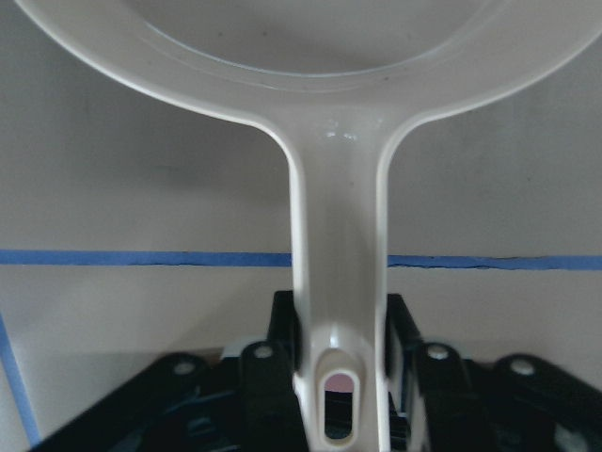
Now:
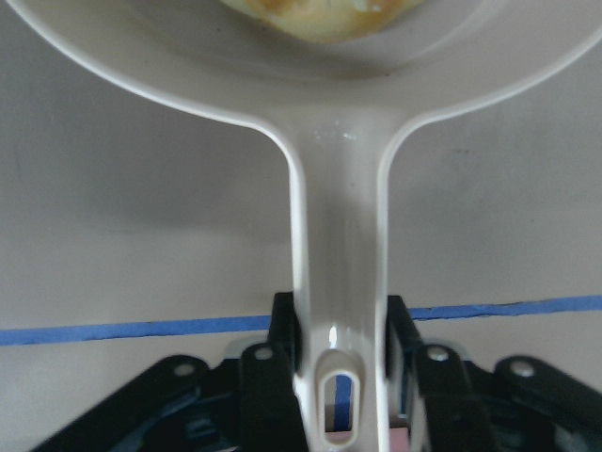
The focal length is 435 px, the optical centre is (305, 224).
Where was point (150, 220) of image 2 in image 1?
[191, 160]
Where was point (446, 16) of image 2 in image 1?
out of view
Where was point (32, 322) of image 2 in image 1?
[86, 245]
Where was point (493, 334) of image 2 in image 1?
[491, 287]
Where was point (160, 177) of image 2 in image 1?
[202, 122]
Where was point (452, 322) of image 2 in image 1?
[453, 272]
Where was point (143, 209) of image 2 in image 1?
[186, 150]
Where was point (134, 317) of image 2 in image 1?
[171, 247]
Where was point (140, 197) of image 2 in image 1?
[184, 138]
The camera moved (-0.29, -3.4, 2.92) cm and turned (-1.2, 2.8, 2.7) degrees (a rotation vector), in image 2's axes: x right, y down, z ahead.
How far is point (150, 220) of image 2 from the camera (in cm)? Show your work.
In image 1: (191, 160)
Lens distortion: small
Without the rotation = (191, 160) rotated by (1.2, -2.8, -2.7) degrees = (164, 156)
Shift in y = 156 - 220 = -64 px
Pixels from centre = 156 - 224 = -68 px
Depth = (focal length · move down - pixels from centre · move ahead) / shift = (435 · (-3.4) - (-68) · 2.92) / (-64) = (-1479 - (-198.56)) / (-64) = -1280.44 / (-64) = 20.0 cm
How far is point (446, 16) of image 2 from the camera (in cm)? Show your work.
In image 1: out of view, so can't triangulate
Depth ≈ 16.8 cm
